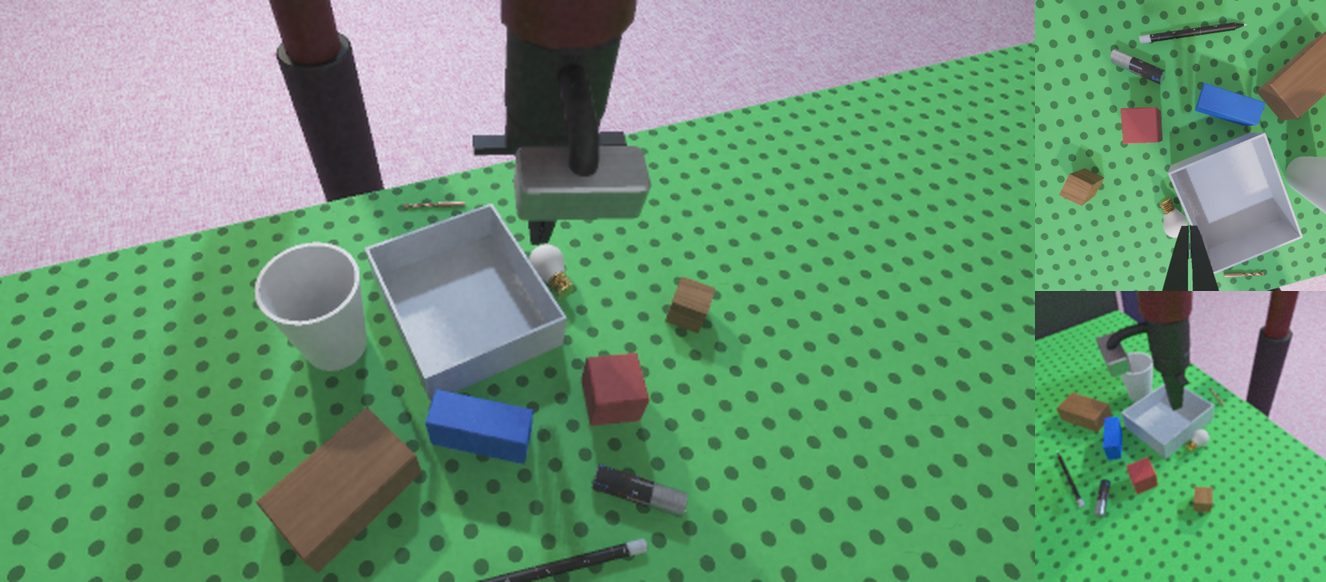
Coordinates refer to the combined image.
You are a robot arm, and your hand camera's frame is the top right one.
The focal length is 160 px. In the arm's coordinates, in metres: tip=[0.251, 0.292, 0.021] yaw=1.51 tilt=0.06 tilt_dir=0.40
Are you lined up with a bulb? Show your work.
Bulb: at (1171, 217)
Going straight down, the gripper lands at: (1186, 190)
Offset right in the image ≈ -0.019 m
Offset up in the image ≈ -0.026 m
Image right, in the arm's axes = (cos(yaw), sin(yaw)) = (cos(1.51), sin(1.51)) = (0.061, 0.998)
Image up, in the arm's axes = (-sin(yaw), cos(yaw)) = (-0.998, 0.061)
Move = offset right · image right + offset up · image up = -0.019 · (0.061, 0.998) + (-0.026) · (-0.998, 0.061) = (0.025, -0.021) m
Target = tip + move = (0.251, 0.292) + (0.025, -0.021) = (0.276, 0.271) m
Distance to move = √(0.025² + (-0.021)²) = 0.033 m
Lined up (within 0.02 m)? 0.033 ≥ 0.02, so no
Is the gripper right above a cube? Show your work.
Cube: at (1141, 125)
Going straight down, the gripper lands at: (1186, 190)
Offset right in the image ≈ -0.050 m
Offset up in the image ≈ 0.091 m
Image right, in the arm's axes = (cos(yaw), sin(yaw)) = (cos(1.51), sin(1.51)) = (0.061, 0.998)
Image up, in the arm's axes = (-sin(yaw), cos(yaw)) = (-0.998, 0.061)
Move = offset right · image right + offset up · image up = -0.050 · (0.061, 0.998) + 0.091 · (-0.998, 0.061) = (-0.094, -0.044) m
Target = tip + move = (0.251, 0.292) + (-0.094, -0.044) = (0.157, 0.248) m
Distance to move = √((-0.094)² + (-0.044)²) = 0.104 m
Lined up (within 0.02 m)? 0.104 ≥ 0.02, so no
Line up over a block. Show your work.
Block: at (1229, 105)
Going straight down, the gripper lands at: (1186, 190)
Offset right in the image ≈ 0.050 m
Offset up in the image ≈ 0.111 m
Image right, in the arm's axes = (cos(yaw), sin(yaw)) = (cos(1.51), sin(1.51)) = (0.061, 0.998)
Image up, in the arm's axes = (-sin(yaw), cos(yaw)) = (-0.998, 0.061)
Move = offset right · image right + offset up · image up = 0.050 · (0.061, 0.998) + 0.111 · (-0.998, 0.061) = (-0.108, 0.057) m
Target = tip + move = (0.251, 0.292) + (-0.108, 0.057) = (0.143, 0.349) m
Distance to move = √((-0.108)² + 0.057²) = 0.122 m
Lined up before moving (within 0.02 m)? 0.122 ≥ 0.02, so no
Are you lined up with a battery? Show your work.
Battery: at (1137, 66)
Going straight down, the gripper lands at: (1186, 190)
Offset right in the image ≈ -0.056 m
Offset up in the image ≈ 0.163 m
Image right, in the arm's axes = (cos(yaw), sin(yaw)) = (cos(1.51), sin(1.51)) = (0.061, 0.998)
Image up, in the arm's axes = (-sin(yaw), cos(yaw)) = (-0.998, 0.061)
Move = offset right · image right + offset up · image up = -0.056 · (0.061, 0.998) + 0.163 · (-0.998, 0.061) = (-0.166, -0.046) m
Target = tip + move = (0.251, 0.292) + (-0.166, -0.046) = (0.085, 0.246) m
Distance to move = √((-0.166)² + (-0.046)²) = 0.172 m
Lined up (within 0.02 m)? 0.172 ≥ 0.02, so no
